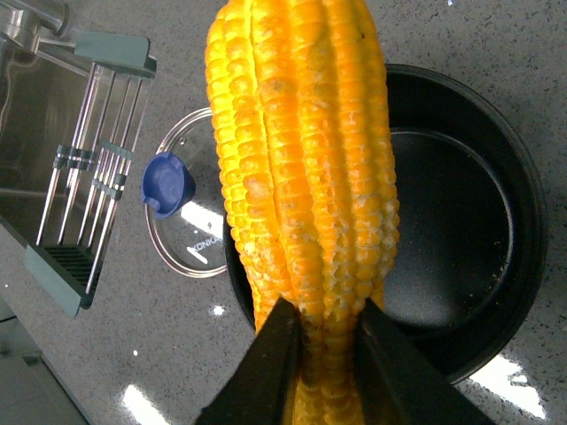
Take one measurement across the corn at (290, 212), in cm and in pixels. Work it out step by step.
True size ≈ 4.5 cm
Edges: (228, 218), (398, 202)
Apparent size = √((398 − 228)² + (218 − 202)²) = 171 px
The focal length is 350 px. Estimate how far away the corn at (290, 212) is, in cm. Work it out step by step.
Distance from the camera = focal length × true size / apparent size = 350 × 4.5 / 171 = 9.2 cm
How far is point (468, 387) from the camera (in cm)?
21.6
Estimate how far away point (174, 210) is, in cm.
29.8
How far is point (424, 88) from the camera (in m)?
0.17
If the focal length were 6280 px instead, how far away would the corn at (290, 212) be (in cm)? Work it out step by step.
Distance from the camera = focal length × true size / apparent size = 6280 × 4.5 / 171 = 165.3 cm
